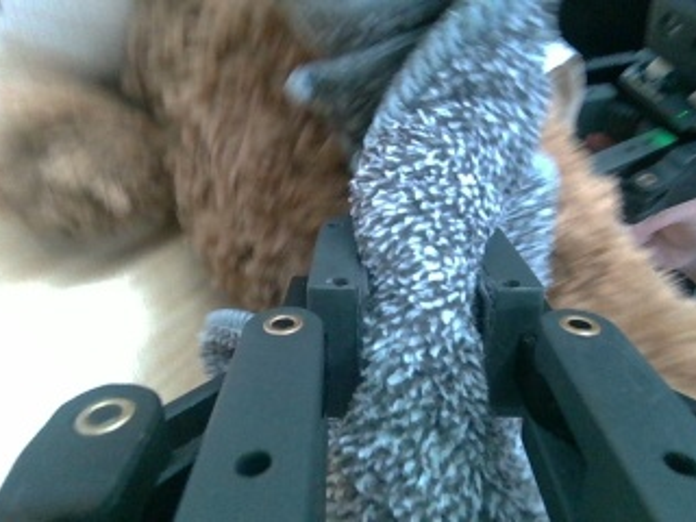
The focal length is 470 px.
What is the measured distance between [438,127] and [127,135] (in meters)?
0.12

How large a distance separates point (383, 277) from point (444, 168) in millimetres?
24

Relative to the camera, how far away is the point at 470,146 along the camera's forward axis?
0.09m

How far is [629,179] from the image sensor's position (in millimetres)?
181

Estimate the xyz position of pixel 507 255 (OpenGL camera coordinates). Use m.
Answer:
(0.031, 0.001, -0.089)

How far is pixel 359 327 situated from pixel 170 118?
0.11 m

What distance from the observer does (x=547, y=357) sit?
0.07 m

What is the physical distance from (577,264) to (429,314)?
5.6cm

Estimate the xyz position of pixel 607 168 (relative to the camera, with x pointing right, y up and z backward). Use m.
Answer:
(0.101, 0.036, -0.176)

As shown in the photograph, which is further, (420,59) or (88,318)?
(88,318)

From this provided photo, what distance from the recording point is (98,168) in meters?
0.16

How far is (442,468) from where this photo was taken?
0.07 meters

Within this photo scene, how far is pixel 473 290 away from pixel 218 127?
0.327 ft

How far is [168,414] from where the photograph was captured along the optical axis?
0.230ft

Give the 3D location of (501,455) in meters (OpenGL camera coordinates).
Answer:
(0.026, -0.032, -0.077)

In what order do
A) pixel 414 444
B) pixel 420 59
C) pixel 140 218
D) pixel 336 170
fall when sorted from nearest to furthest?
pixel 414 444 < pixel 420 59 < pixel 336 170 < pixel 140 218

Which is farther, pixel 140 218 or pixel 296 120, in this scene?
pixel 140 218

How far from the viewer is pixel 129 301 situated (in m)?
0.17

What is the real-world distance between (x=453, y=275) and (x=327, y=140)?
0.224ft

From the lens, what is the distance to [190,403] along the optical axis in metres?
0.07

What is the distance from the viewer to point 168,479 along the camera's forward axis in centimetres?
6.2

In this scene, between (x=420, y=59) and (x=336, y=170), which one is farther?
(x=336, y=170)

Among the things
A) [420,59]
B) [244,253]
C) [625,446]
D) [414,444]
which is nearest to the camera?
[625,446]
